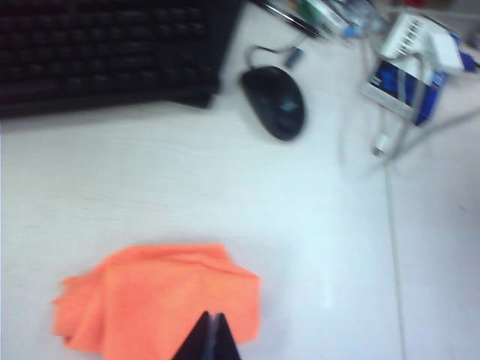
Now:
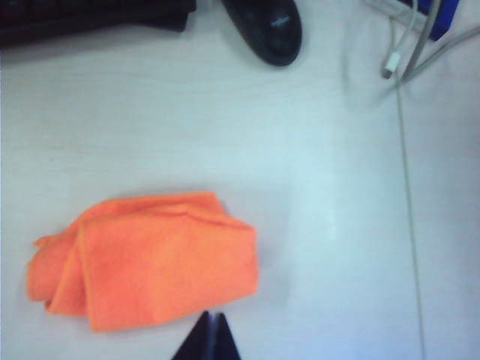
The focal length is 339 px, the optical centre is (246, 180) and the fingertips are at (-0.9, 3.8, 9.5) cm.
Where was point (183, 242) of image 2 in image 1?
[195, 287]
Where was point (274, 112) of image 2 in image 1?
[279, 179]
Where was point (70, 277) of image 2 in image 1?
[93, 315]
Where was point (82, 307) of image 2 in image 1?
[100, 344]
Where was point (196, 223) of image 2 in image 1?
[208, 271]
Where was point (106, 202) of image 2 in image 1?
[128, 249]
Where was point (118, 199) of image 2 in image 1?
[139, 246]
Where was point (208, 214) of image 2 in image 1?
[218, 263]
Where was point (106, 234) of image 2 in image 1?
[127, 277]
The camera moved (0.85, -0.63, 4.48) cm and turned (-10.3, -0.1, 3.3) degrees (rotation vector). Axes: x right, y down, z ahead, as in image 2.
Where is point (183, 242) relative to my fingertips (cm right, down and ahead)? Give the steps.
Same point in image 1: (195, 287)
Lens distortion: small
Without the rotation = (195, 287) rotated by (10.3, 0.1, -3.3) degrees = (202, 226)
Disparity in x = 202 - 183 = 19 px
Pixels from centre = 202 - 246 = -44 px
Depth = (focal length * move right - pixels from centre * move ahead) / disparity = (339 * 0.85 - (-44) * 4.48) / 19 = (288.15 - (-197.12)) / 19 = 485.27 / 19 = 25.5 cm
Right of the camera = (x - centre x) * depth / focal length = (183 - 246) * 25.5 / 339 = -4.7 cm
Down from the camera = (y - centre y) * depth / focal length = (242 - 180) * 25.5 / 339 = 4.7 cm
Offset = (right, down, depth) - fingertips = (-4.7, 4.7, 25.5) - (-0.9, 3.8, 9.5) = (-3.8, 0.9, 16.0) cm
Would closing now pinch that exact spot? no
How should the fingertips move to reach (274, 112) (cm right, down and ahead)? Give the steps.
Same point in image 1: (279, 179)
Lens distortion: small
Without the rotation = (279, 179) rotated by (10.3, 0.1, -3.3) degrees = (278, 115)
Disparity in x = 278 - 274 = 4 px, too small to triangulate
Depth: about 34.0 cm
Right of the camera = (x - centre x) * depth / focal length = (274 - 246) * 34.0 / 339 = 2.8 cm
Down from the camera = (y - centre y) * depth / focal length = (112 - 180) * 34.0 / 339 = -6.8 cm
Offset = (right, down, depth) - fingertips = (2.8, -6.8, 34.0) - (-0.9, 3.8, 9.5) = (3.7, -10.6, 24.5) cm
Would closing now pinch that exact spot? no
